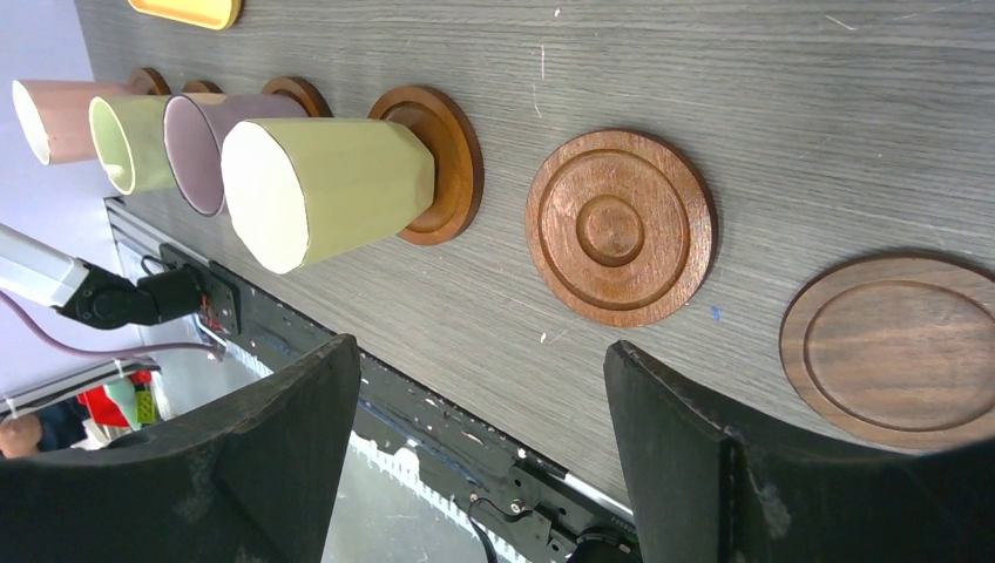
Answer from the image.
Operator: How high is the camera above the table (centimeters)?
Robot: 26.2
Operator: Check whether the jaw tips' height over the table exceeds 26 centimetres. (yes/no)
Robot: no
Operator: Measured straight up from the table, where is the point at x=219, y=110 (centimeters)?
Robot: 8.0
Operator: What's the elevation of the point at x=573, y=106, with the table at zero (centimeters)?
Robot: 0.0
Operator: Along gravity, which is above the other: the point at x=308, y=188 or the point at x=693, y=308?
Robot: point at x=308, y=188
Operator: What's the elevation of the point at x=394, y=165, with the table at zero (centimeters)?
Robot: 5.2
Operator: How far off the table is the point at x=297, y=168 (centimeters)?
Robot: 11.8
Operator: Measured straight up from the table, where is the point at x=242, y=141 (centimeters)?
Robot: 12.2
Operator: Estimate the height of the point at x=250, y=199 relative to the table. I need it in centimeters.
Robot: 12.1
